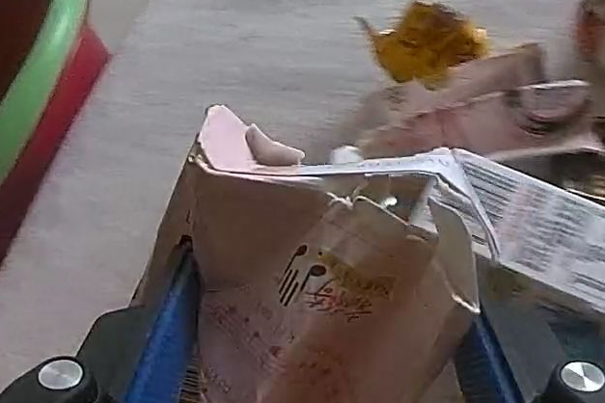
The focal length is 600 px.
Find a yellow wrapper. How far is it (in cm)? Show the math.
Location: (432, 40)
Edges: (377, 62), (469, 19)
Span in the image = √((469 − 377)² + (62 − 19)²) = 102 px
Real span ≈ 4.8 cm
Distance = focal length × real span / span in the image = 600 × 4.8 / 102 = 28.2 cm
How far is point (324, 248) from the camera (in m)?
0.094
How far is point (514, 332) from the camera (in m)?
0.087
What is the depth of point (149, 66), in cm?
34.2
